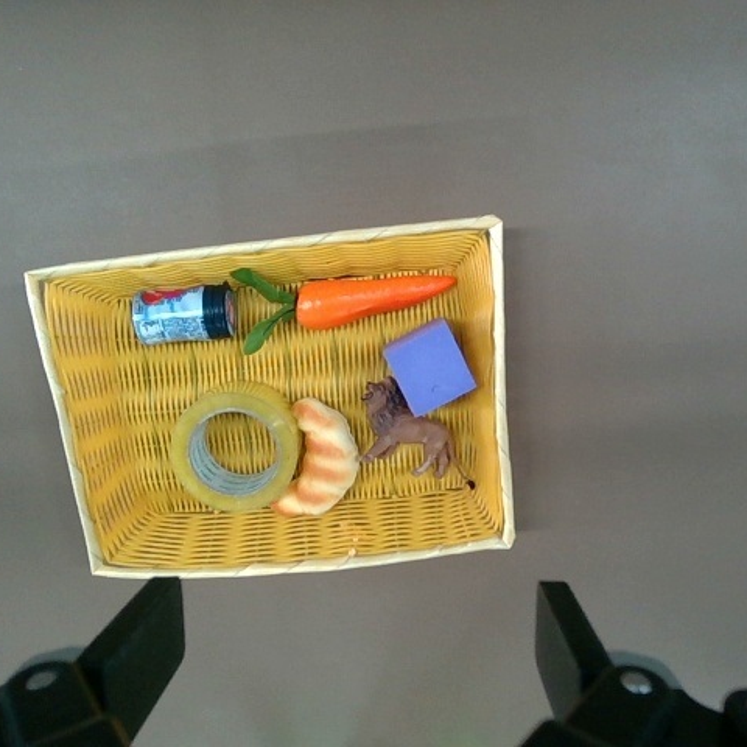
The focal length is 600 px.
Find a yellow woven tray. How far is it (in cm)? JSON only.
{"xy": [123, 392], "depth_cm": 57.2}
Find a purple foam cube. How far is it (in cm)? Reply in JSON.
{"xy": [427, 361], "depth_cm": 50.8}
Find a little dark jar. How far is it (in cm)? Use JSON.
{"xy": [181, 315], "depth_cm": 50.8}
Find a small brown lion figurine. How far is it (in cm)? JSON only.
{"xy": [396, 427], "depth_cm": 54.6}
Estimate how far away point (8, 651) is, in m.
0.629
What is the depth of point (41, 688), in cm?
10.3
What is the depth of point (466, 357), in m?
0.549
